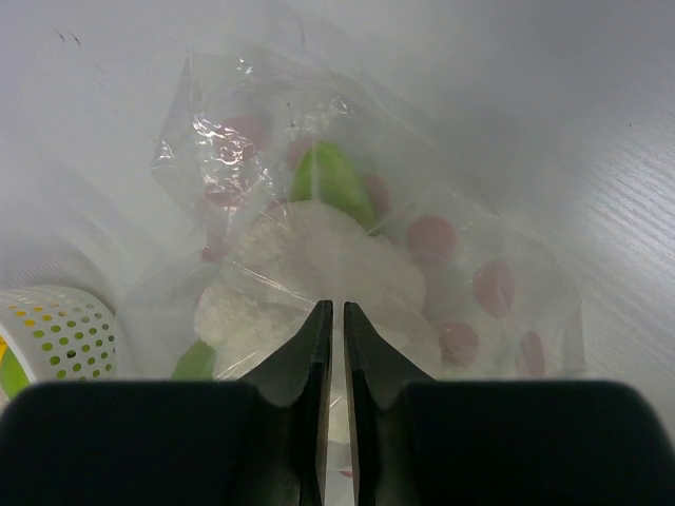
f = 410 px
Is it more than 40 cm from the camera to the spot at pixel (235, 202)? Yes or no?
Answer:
no
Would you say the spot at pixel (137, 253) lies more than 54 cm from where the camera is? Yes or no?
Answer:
no
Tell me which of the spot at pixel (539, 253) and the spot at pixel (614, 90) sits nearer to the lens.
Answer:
Of the spot at pixel (539, 253) and the spot at pixel (614, 90), the camera is closer to the spot at pixel (614, 90).
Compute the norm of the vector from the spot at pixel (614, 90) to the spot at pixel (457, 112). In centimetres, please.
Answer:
Straight-line distance, the spot at pixel (614, 90) to the spot at pixel (457, 112): 5.9 cm.
